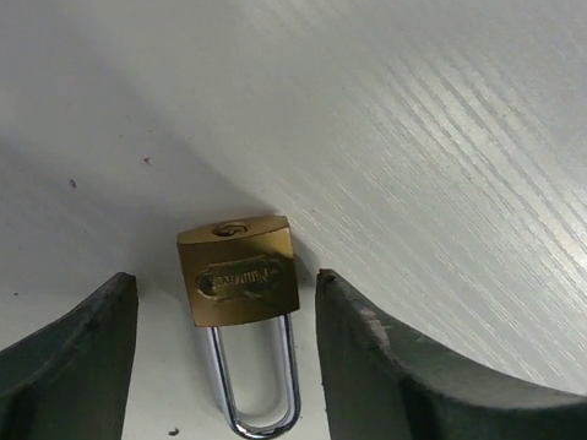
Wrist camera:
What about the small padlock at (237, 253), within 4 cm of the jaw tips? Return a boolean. true
